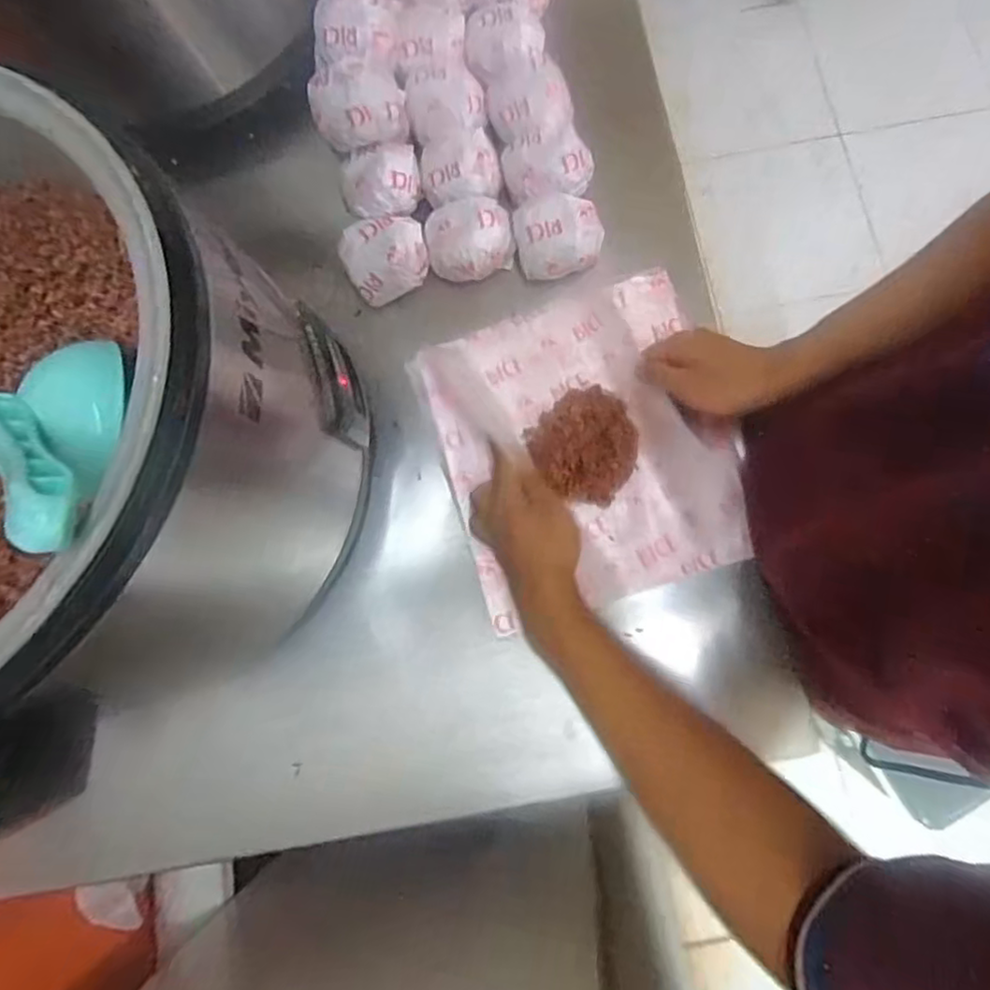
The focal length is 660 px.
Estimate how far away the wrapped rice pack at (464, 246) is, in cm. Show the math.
Endpoints: (424, 239), (514, 239)
Real span ≈ 8.5 cm
Span in pixels = 514 - 424 = 90 px
Depth = focal length · real span / span in pixels = 660 · 8.5 / 90 = 62.3 cm
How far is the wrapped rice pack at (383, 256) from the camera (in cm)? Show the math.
Endpoints: (383, 216), (383, 307)
Real span ≈ 8.6 cm
Span in pixels = 307 - 216 = 91 px
Depth = focal length · real span / span in pixels = 660 · 8.6 / 91 = 62.4 cm
